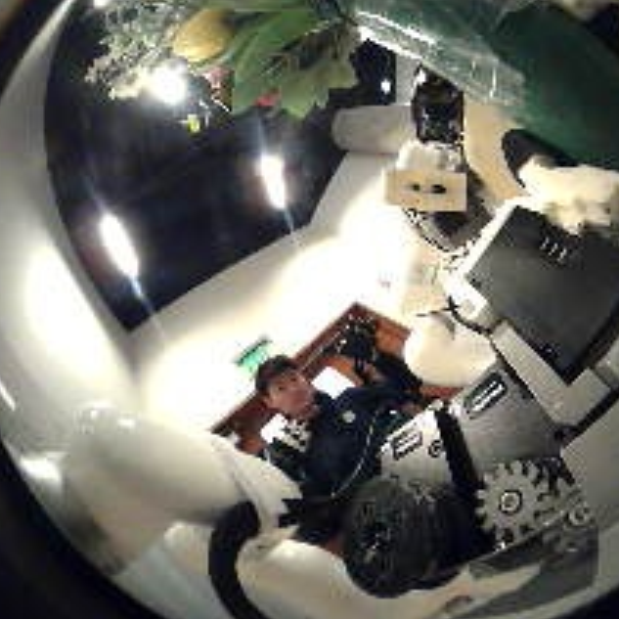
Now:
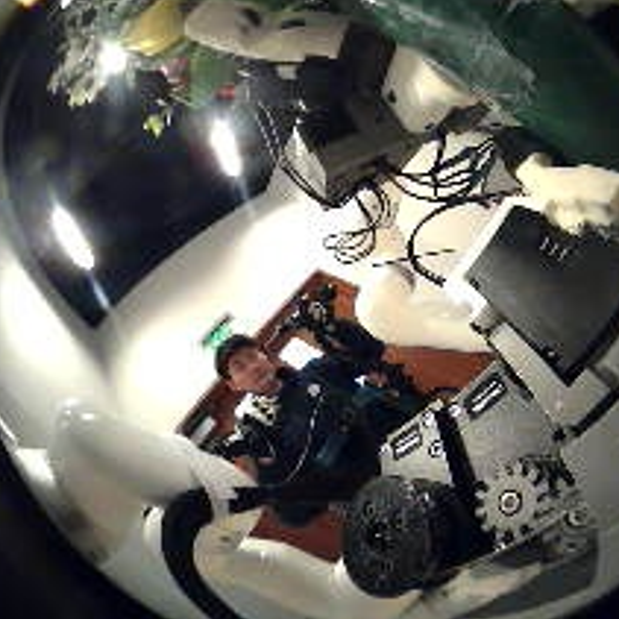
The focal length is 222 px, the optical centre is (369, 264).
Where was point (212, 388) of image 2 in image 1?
[243, 405]
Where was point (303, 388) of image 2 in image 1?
[339, 414]
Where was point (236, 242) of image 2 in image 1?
[279, 268]
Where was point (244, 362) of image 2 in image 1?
[285, 382]
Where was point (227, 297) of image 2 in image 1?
[266, 320]
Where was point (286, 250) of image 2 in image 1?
[326, 280]
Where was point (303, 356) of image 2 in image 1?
[338, 385]
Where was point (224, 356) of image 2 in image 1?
[265, 373]
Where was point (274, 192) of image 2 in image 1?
[318, 225]
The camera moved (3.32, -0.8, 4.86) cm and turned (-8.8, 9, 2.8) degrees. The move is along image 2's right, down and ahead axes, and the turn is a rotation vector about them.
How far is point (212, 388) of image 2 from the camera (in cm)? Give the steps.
In image 1: (243, 405)
Lens distortion: too large to triangulate
Depth by eye ~ 106.9 cm
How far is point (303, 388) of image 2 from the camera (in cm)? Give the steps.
In image 1: (339, 414)
Lens distortion: too large to triangulate
Depth by eye ~ 71.0 cm
